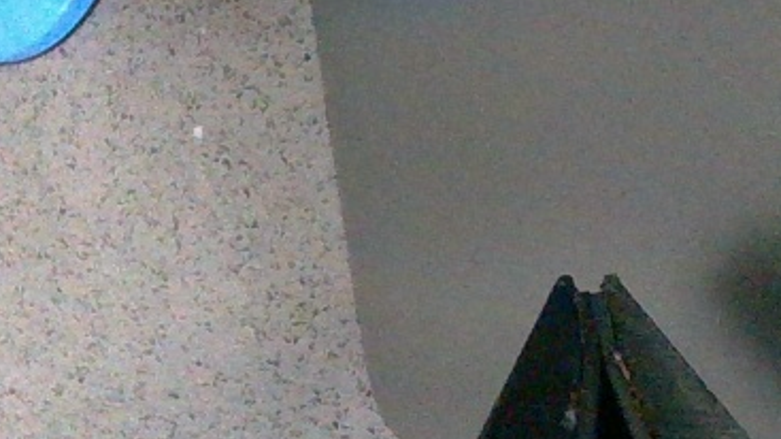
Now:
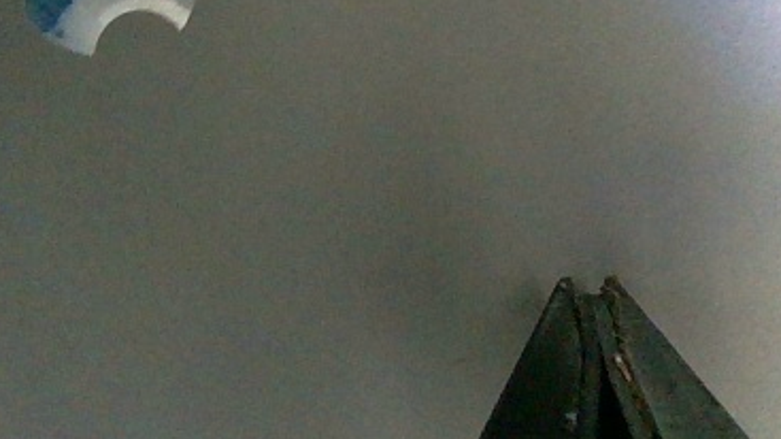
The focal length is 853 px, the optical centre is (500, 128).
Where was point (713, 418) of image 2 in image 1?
on the gripper
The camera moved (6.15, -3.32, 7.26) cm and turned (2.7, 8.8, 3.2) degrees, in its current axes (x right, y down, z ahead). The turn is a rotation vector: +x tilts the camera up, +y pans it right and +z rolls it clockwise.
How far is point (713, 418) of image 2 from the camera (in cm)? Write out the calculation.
In image 1: it moves with the camera, so can't triangulate
Depth by eye ≈ 7.5 cm
